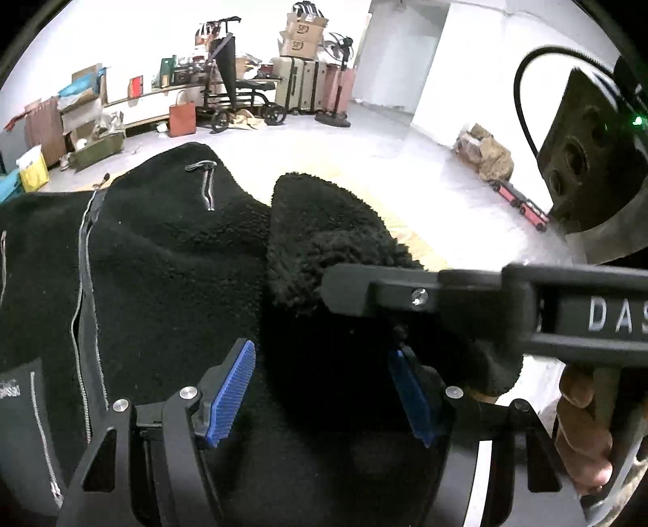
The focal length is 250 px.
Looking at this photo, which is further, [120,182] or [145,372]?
[120,182]

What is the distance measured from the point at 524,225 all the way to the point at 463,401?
277.2cm

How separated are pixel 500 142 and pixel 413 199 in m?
2.098

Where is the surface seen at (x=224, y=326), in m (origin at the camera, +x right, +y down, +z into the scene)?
(-0.083, 0.043, 0.203)

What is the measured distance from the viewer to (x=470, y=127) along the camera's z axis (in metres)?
2.374

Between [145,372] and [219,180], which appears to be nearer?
[145,372]

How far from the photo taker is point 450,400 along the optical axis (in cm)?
7.1

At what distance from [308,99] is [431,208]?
5.880ft

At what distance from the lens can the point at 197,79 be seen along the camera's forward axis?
1248mm

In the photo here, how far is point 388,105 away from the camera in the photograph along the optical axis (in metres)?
3.081

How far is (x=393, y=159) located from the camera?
1.878 metres

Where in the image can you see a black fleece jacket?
(170,268)

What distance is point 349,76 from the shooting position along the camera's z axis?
6.497 ft

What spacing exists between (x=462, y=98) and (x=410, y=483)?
148.55 inches

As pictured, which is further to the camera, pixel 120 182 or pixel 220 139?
pixel 220 139

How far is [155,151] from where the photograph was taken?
1309 mm

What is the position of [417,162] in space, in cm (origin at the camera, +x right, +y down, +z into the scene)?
(89.0, -106.0, 199.8)

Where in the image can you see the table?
[413, 239]

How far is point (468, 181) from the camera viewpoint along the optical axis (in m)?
2.097
